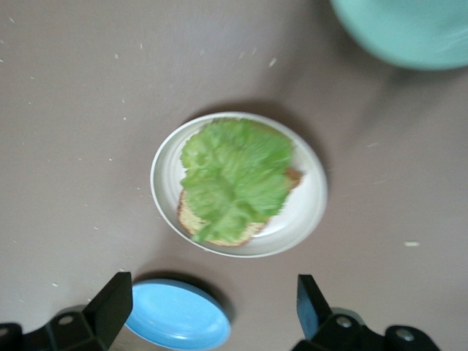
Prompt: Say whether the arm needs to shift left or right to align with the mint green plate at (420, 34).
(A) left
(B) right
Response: (B) right

